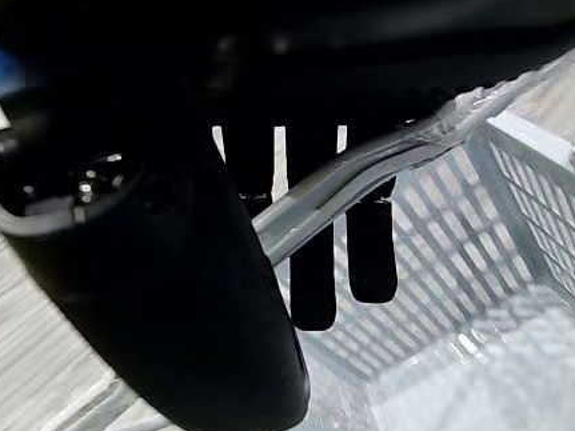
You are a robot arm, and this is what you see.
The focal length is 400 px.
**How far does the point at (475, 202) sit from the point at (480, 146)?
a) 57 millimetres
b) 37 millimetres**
a

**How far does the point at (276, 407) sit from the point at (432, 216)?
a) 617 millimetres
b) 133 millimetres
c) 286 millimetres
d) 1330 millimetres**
c

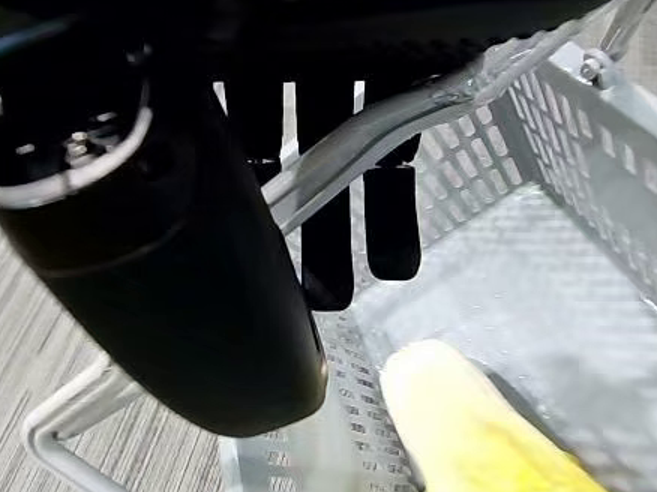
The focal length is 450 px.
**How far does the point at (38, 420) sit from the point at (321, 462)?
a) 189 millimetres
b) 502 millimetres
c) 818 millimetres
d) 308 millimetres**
a

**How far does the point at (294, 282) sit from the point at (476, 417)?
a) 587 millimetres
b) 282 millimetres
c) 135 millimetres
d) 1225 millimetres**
b

